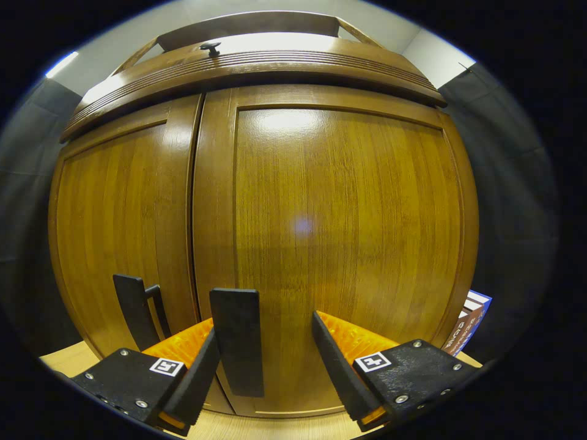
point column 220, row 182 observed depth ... 0.139m
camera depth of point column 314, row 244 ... 0.143m
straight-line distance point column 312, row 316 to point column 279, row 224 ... 0.087m
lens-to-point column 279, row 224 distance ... 0.142m
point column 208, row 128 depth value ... 0.140m
